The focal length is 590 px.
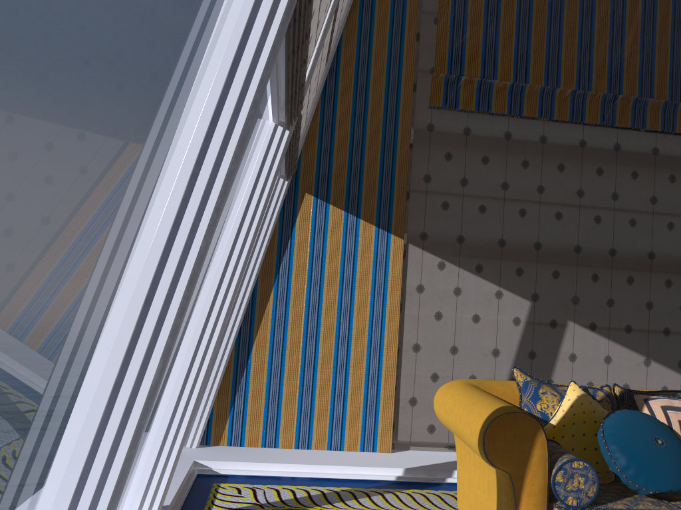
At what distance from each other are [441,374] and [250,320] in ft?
5.19

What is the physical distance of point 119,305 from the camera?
5.38 meters

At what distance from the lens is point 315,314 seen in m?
4.62

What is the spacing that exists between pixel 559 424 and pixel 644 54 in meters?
3.50

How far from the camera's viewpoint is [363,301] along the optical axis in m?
4.67

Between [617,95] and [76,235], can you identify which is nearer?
[617,95]

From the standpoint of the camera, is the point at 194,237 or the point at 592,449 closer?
the point at 194,237

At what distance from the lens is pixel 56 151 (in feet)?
69.4

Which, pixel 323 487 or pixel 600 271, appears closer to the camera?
pixel 323 487

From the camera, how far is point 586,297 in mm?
4922

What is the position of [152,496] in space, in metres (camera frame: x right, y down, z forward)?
(-1.01, 1.18, 2.96)

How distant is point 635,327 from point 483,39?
8.86 feet

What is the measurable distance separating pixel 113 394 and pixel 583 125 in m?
4.57

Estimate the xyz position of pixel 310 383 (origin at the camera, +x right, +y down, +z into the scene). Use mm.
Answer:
(-334, 951, 4585)

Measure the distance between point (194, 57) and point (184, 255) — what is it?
22.7 meters

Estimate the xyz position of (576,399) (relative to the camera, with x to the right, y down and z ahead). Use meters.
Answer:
(1.17, 0.72, 3.08)

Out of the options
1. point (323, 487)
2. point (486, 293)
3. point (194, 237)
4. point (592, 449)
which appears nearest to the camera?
point (194, 237)

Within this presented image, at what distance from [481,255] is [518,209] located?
1.65 feet

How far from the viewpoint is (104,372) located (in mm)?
1519

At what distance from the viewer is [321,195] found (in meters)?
4.68

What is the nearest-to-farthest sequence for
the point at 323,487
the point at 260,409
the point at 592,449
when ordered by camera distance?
the point at 592,449 → the point at 323,487 → the point at 260,409

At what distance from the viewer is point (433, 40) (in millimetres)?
4891

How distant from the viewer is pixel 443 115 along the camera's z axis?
4.87 metres
